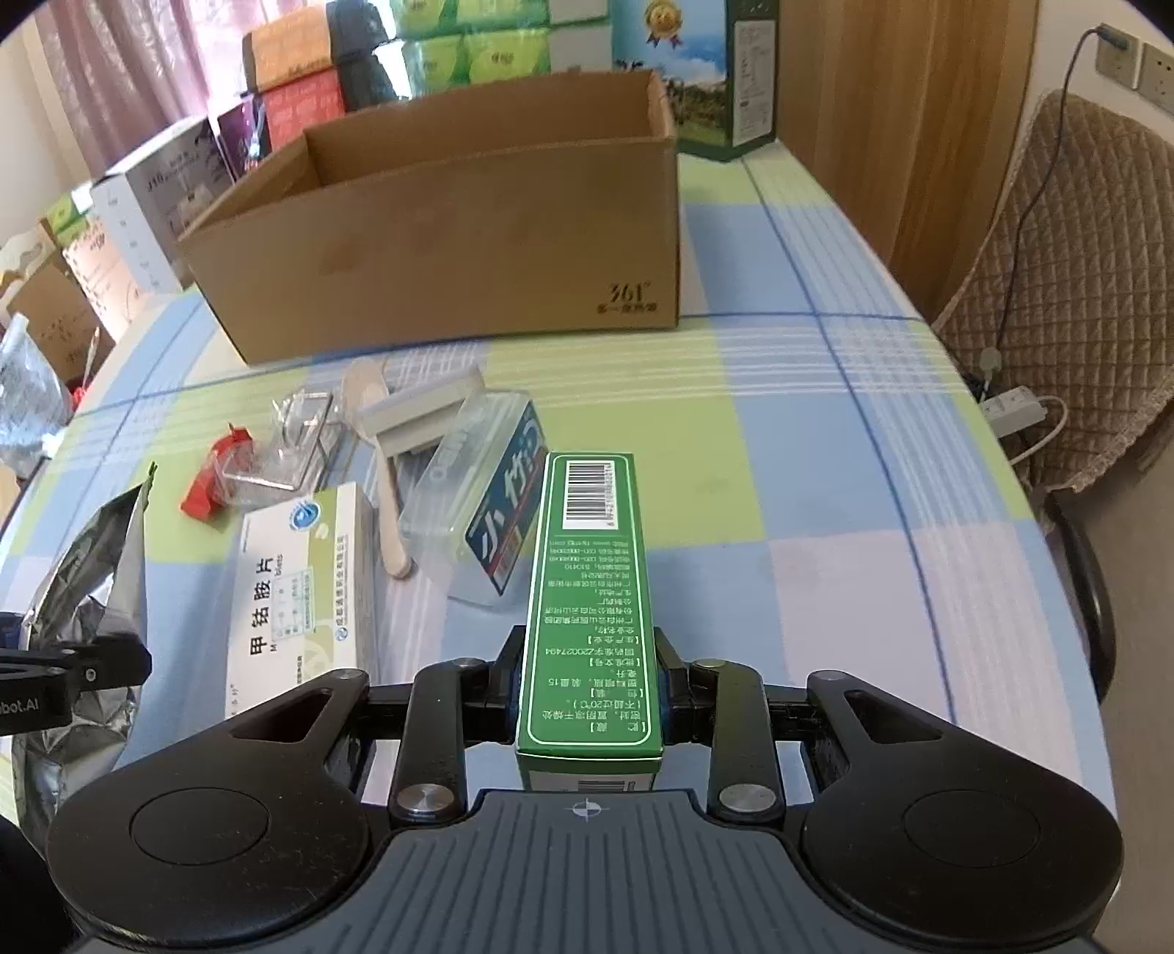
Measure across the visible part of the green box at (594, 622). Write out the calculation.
Actual size ≈ 2.5 cm
Endpoints: (527, 622), (651, 622)
Size in pixels = 651 − 527 = 124 px
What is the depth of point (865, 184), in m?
0.653
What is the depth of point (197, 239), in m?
0.265
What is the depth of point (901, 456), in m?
0.266
